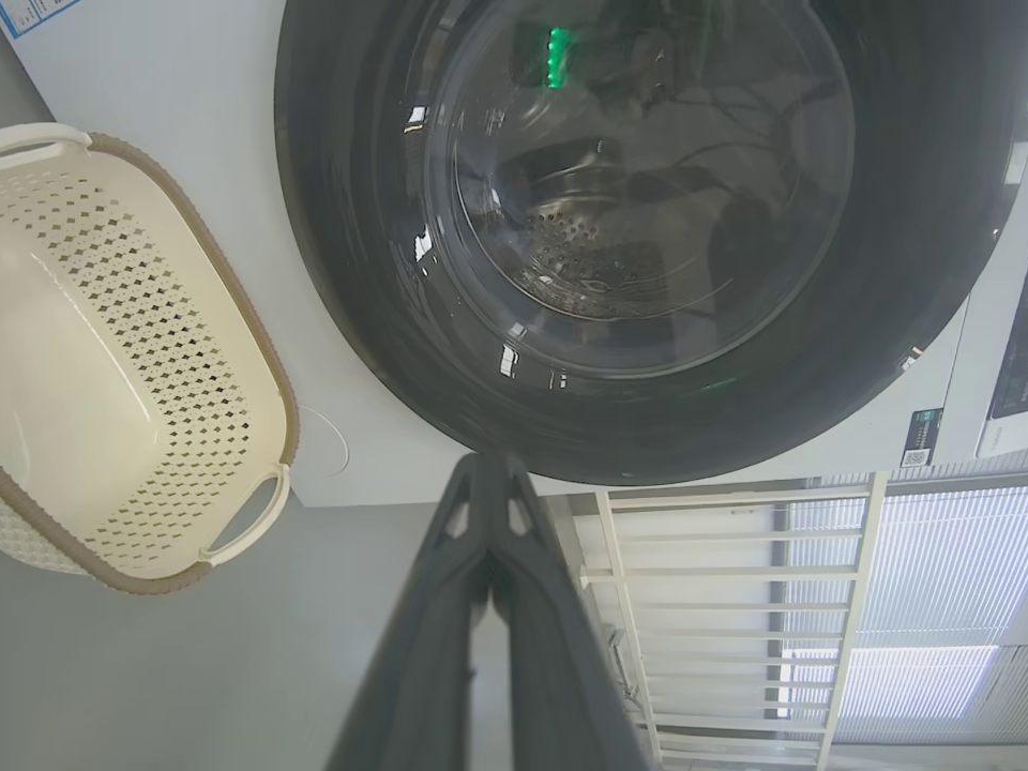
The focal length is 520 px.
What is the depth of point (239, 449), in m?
0.468
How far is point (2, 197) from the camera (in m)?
0.293
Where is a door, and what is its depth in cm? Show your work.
Position in the image: (890, 267)
Edges: (298, 243), (993, 243)
Size in pixels = 993 - 298 = 695 px
Actual size ≈ 44.9 cm
Distance from the camera = focal length · actual size / size in pixels = 520 · 44.9 / 695 = 33.6 cm
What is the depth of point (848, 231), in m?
0.346
